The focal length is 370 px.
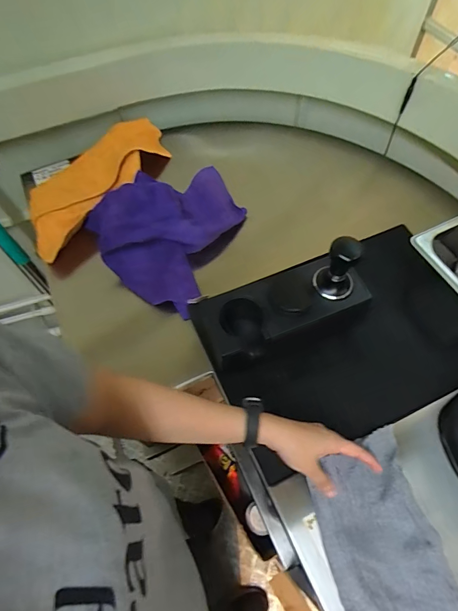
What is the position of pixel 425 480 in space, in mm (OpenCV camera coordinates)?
(457, 407, 851)

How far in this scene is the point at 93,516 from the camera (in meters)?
0.214

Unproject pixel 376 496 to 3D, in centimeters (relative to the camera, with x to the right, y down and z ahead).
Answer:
(18.7, 24.1, 46.3)

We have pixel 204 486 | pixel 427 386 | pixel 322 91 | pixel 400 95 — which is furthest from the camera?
pixel 204 486

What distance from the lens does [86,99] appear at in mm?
779

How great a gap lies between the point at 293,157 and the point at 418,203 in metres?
0.327

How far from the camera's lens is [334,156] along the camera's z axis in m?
0.907

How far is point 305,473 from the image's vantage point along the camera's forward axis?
433mm

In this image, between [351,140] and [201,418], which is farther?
[351,140]

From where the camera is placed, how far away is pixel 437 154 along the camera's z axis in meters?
0.763

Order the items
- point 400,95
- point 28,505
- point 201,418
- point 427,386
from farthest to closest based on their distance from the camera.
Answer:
1. point 400,95
2. point 427,386
3. point 201,418
4. point 28,505

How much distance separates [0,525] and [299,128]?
3.048 ft

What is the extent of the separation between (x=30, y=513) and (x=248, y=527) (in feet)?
3.135

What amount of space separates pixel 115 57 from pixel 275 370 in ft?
2.351

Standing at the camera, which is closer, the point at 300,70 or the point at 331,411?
the point at 331,411

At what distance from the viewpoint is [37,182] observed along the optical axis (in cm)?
80.5

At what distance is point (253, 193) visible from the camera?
103.9 cm

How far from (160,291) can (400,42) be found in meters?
1.085

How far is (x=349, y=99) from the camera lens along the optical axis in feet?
2.531

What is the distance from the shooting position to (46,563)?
18.1 cm

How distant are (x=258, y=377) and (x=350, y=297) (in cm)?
18.4

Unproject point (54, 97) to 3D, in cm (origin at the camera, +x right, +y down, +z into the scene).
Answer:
(-35.7, -42.6, 74.8)

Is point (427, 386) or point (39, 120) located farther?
point (39, 120)
